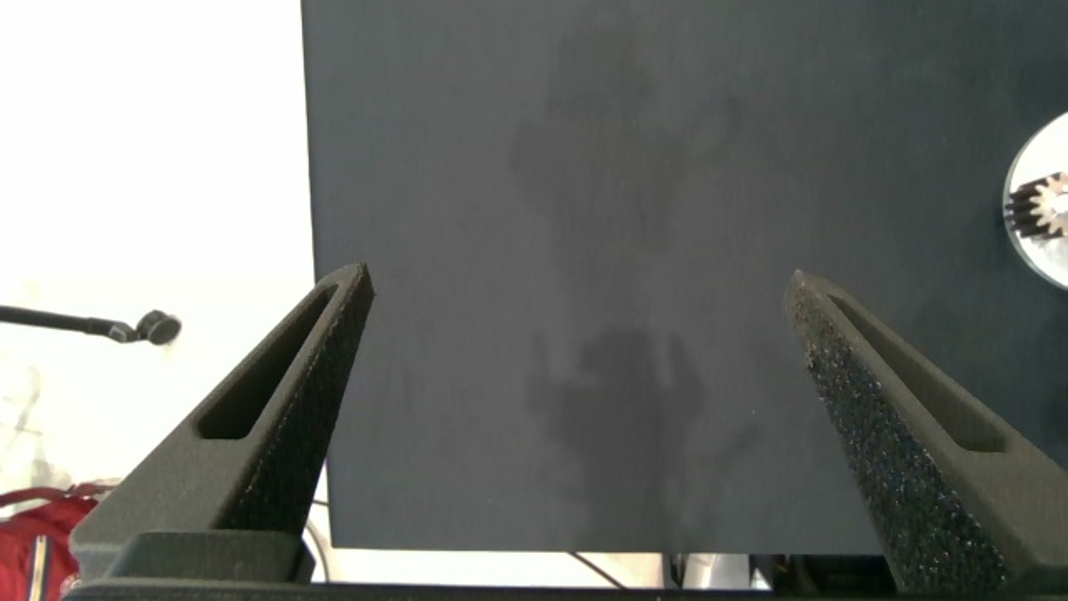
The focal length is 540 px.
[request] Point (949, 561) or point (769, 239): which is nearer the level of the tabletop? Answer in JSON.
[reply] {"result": "point (769, 239)"}
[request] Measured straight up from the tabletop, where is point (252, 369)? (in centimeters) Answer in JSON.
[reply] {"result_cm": 34.7}
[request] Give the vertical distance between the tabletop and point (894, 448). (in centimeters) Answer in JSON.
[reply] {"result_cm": 33.2}
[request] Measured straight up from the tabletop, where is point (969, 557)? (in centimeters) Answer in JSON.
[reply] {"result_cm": 34.8}
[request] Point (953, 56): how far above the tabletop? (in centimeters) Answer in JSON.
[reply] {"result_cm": 0.0}
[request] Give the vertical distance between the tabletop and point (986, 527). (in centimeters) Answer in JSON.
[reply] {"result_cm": 35.0}
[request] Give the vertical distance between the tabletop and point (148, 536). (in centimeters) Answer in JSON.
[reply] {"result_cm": 37.1}
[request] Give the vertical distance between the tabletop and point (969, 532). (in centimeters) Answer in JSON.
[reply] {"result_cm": 34.8}
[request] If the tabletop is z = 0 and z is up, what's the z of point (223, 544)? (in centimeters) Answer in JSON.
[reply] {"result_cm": 37.0}
